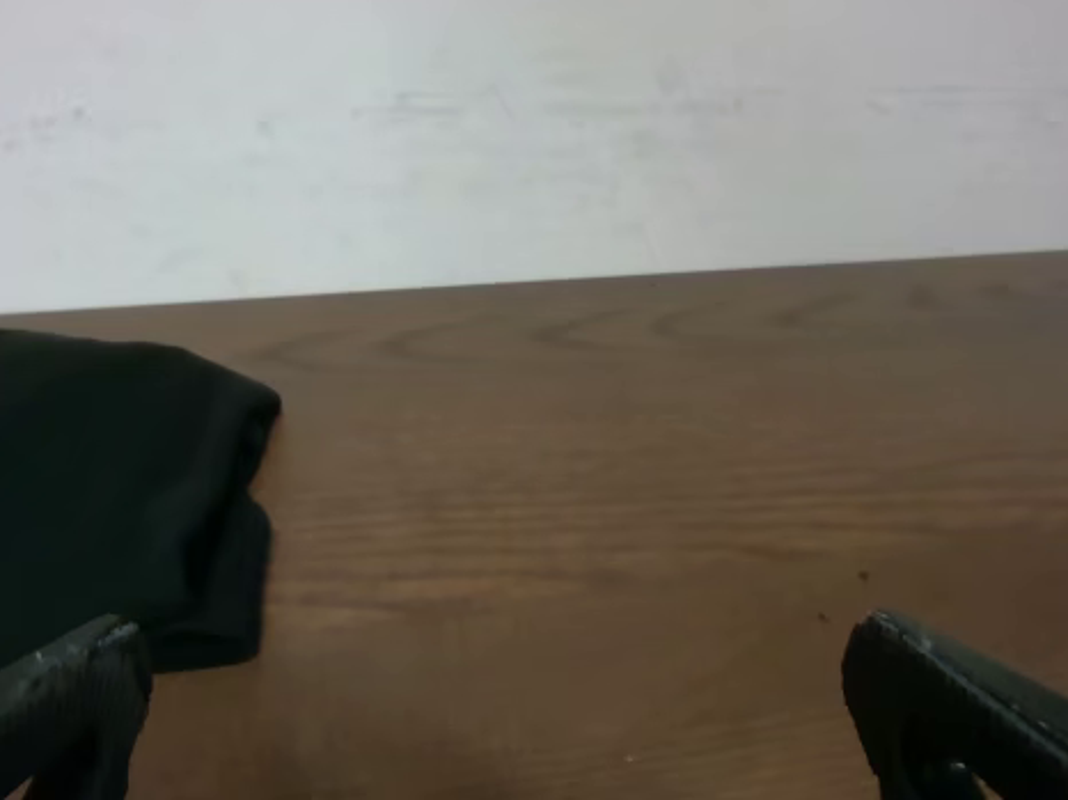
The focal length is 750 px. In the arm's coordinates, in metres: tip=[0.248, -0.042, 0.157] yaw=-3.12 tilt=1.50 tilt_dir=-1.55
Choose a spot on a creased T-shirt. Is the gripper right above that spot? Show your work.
Creased T-shirt: pixel (40, 510)
Where the gripper would land: below the image
Gap right in the image ≈ -0.197 m
Gap up in the image ≈ 0.190 m
Image right, in the arm's axes = (cos(yaw), sin(yaw)) = (cos(-3.12), sin(-3.12)) = (-1.000, -0.022)
Image up, in the arm's axes = (-sin(yaw), cos(yaw)) = (0.022, -1.000)
Move = gap right × image right + gap up × image up = -0.197 × (-1.000, -0.022) + 0.190 × (0.022, -1.000) = (0.201, -0.186) m
Goal = tip + move = (0.248, -0.042) + (0.201, -0.186) = (0.449, -0.228) m
Length of the move = √(0.201² + (-0.186)²) = 0.274 m
Lined up (within 0.02 m)? 0.274 ≥ 0.02, so no
